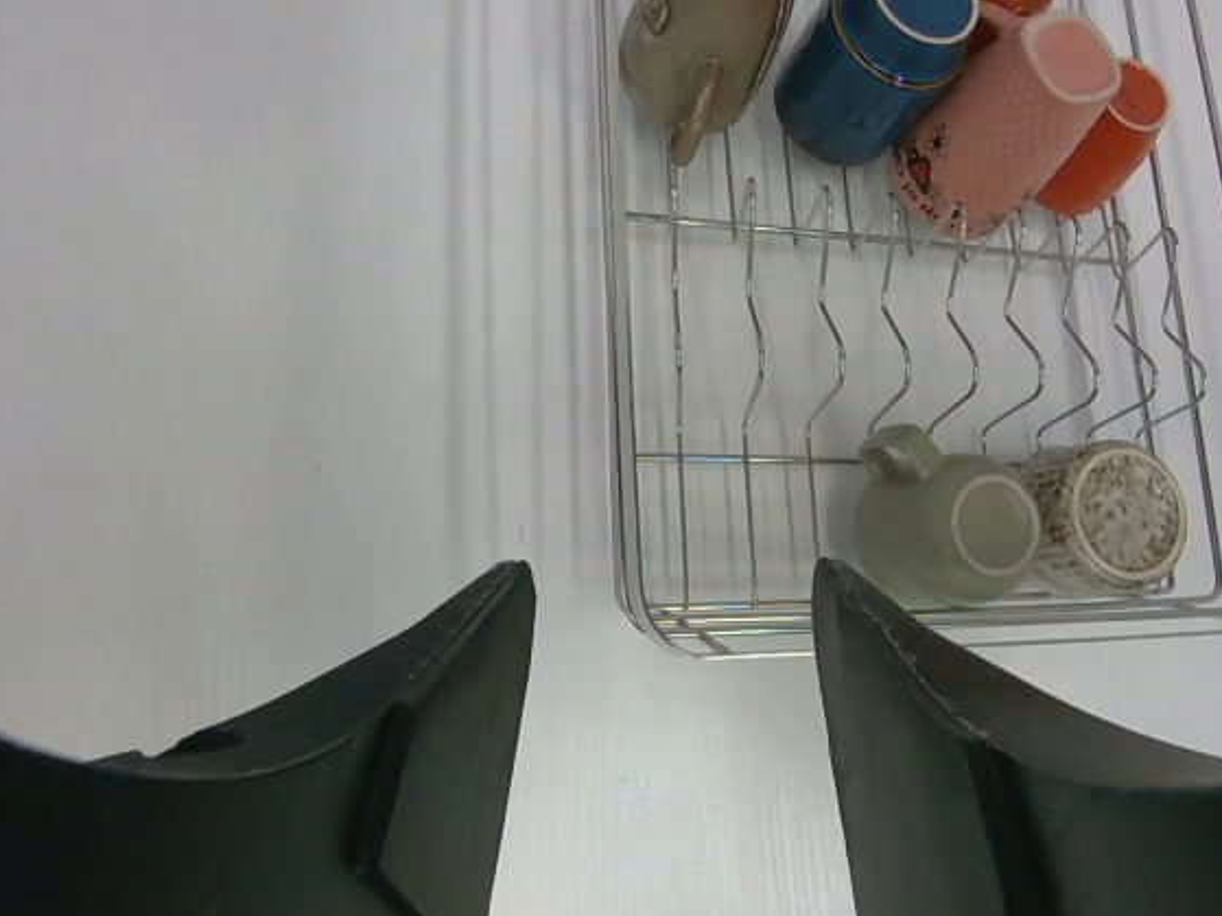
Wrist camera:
Query: Measuring in pixels up from the bottom edge of the photo, is the speckled cup located at (1107, 499) at a lesser height than the dark blue cup located at (879, 55)?
Result: yes
Query: With col = 1 - int(2 * x / width), which index would the dark blue cup located at (879, 55) get, column 0 or column 1?
Result: column 0
Query: If this photo were printed on thin paper and held up to a light, would the speckled cup located at (1107, 499) look to the left or right of the dark blue cup located at (879, 55) when seen from the back?
Result: left
